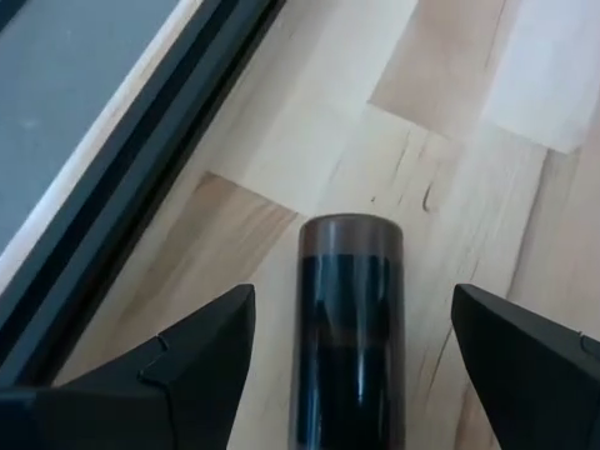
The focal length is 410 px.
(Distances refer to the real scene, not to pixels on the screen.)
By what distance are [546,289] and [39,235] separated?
0.581ft

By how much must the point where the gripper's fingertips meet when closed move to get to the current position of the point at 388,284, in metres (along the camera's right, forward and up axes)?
(0.010, 0.006, 0.003)

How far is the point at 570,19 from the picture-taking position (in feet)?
0.575

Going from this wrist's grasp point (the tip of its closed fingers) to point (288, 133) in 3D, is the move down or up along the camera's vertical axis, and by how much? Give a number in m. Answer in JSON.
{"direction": "up", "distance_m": 0.056}

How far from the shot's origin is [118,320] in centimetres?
14.2

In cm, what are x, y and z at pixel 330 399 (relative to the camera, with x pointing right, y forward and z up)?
(0.8, 10.4, -4.5)

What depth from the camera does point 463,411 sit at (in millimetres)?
131

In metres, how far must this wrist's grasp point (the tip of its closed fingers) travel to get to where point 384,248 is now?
0.018

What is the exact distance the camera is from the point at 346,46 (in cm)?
17.3

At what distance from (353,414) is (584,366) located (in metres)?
0.058

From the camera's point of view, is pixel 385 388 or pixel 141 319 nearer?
pixel 385 388

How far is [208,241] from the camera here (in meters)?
0.149

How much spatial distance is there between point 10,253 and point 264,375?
0.096 meters

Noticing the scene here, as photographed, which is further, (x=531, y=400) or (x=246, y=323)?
(x=246, y=323)

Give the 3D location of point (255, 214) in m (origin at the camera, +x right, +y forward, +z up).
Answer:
(-0.016, 0.152, 0.004)

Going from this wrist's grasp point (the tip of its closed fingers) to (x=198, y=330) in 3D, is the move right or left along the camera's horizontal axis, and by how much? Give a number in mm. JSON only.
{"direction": "left", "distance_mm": 35}

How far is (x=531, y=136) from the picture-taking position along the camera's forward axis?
15.9 cm

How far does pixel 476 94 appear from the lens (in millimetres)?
165

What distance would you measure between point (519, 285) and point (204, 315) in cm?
11.5

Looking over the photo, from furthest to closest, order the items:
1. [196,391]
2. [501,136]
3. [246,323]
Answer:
[501,136] → [246,323] → [196,391]

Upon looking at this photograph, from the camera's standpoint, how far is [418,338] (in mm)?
138

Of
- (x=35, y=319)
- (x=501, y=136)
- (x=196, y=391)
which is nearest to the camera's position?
(x=196, y=391)

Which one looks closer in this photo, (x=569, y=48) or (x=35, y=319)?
(x=35, y=319)

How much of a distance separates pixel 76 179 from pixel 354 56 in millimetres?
118

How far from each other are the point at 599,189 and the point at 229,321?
15.3 centimetres

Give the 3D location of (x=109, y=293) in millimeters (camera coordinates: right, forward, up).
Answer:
(-67, 144, -24)

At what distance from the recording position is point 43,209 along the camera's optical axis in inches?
5.79
